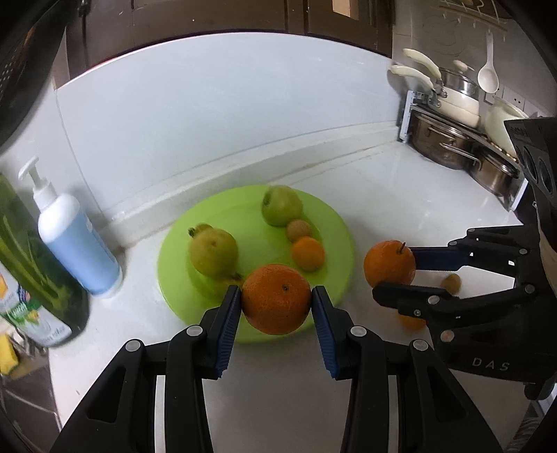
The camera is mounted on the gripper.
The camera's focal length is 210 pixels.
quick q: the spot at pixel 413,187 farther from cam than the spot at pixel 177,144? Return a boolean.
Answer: true
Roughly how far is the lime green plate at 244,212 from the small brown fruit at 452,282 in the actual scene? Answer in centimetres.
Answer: 27.7
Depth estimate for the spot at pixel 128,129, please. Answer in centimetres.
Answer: 18.8
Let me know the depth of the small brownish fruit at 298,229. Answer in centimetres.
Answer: 23.3
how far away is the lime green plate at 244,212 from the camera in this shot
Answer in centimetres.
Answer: 28.6
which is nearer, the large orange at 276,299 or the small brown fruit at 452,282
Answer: large orange
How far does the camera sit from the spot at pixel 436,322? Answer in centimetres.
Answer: 7.8
